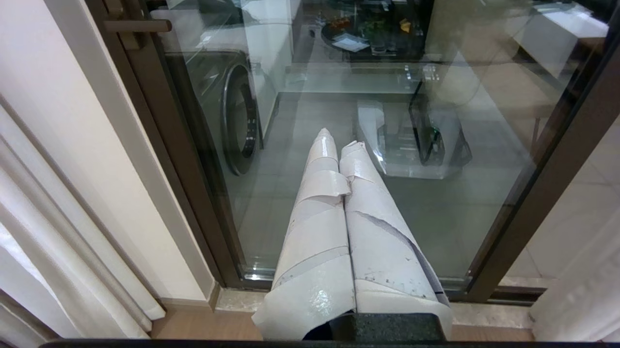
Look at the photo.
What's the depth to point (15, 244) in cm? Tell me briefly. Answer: Close to 70.2 cm.
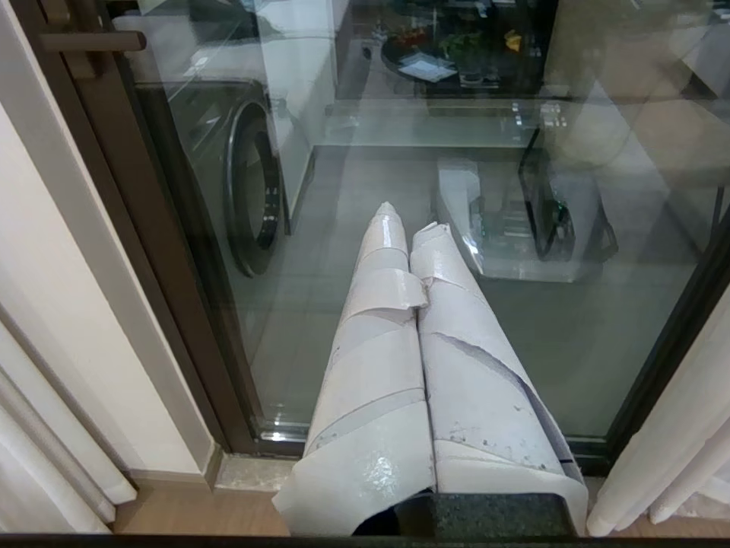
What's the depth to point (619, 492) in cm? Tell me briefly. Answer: Close to 101.1 cm.
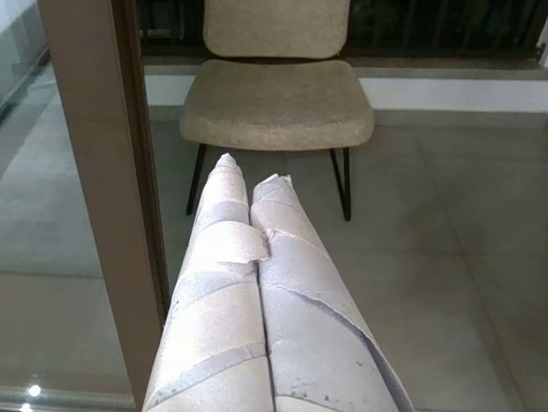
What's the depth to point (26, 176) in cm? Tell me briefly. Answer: Close to 70.7 cm.
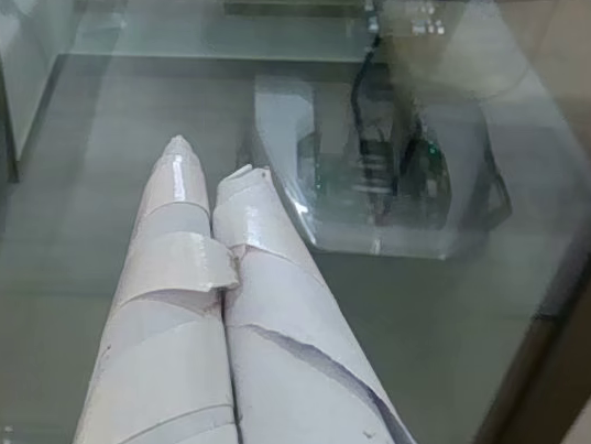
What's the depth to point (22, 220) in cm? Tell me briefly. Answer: Close to 82.6 cm.
